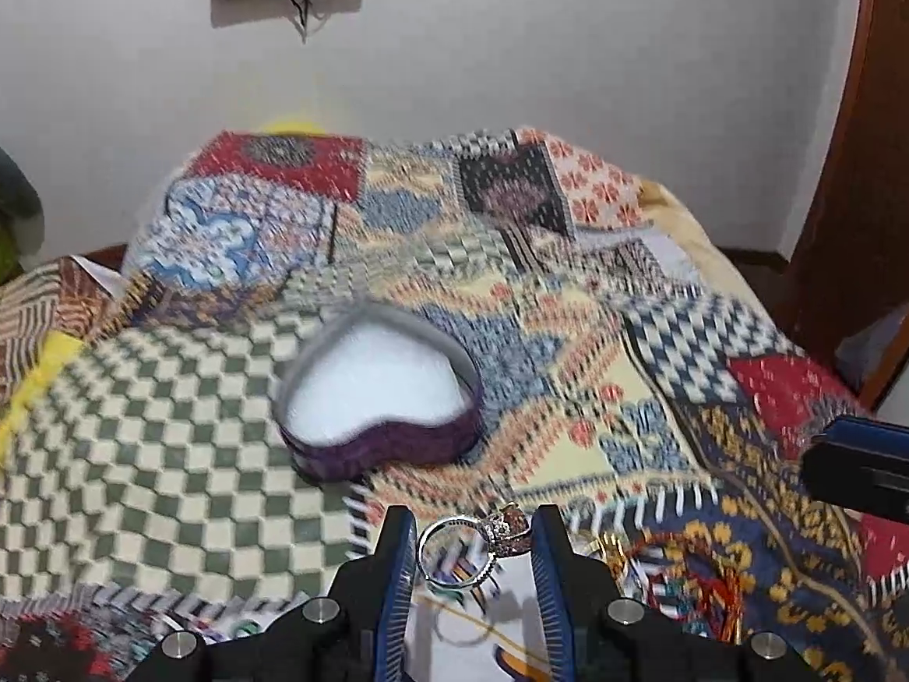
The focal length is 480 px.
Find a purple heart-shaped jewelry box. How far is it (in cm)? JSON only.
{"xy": [381, 441], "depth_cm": 21.7}
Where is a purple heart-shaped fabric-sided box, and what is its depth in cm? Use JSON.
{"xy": [381, 388], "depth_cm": 23.7}
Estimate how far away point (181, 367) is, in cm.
24.6
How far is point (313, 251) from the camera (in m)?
0.472
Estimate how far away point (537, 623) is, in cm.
15.2
